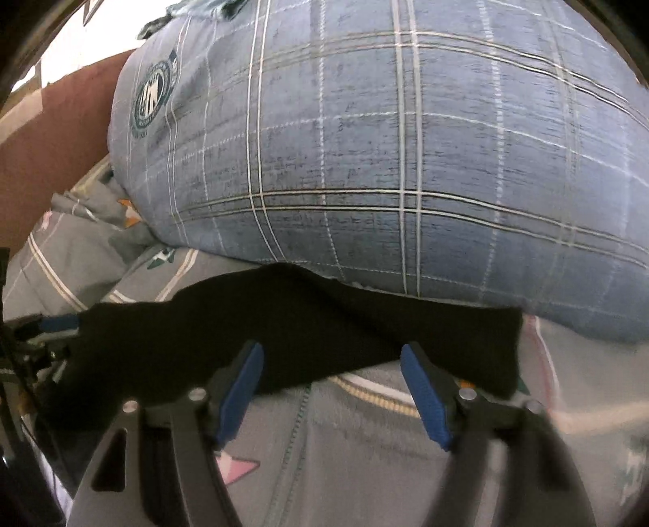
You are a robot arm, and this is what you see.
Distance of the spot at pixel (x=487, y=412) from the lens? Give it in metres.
0.061 metres
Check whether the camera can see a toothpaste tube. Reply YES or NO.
NO
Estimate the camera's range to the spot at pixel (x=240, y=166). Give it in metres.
0.249 metres
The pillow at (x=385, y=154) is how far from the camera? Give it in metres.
0.195 metres
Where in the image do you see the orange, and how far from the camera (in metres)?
not in frame
